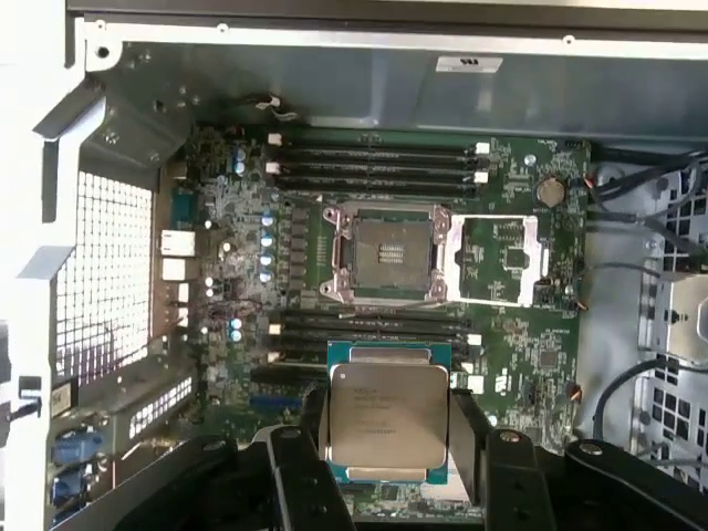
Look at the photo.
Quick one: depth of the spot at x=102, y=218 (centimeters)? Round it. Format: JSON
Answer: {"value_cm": 24}
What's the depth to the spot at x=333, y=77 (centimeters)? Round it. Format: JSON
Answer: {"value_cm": 23}
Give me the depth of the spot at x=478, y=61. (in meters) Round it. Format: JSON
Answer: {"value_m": 0.20}
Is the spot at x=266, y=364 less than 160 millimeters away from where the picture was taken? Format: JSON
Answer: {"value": false}
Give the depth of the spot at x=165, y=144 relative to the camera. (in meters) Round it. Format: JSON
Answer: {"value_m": 0.26}
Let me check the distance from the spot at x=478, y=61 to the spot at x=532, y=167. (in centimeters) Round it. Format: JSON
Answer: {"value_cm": 14}
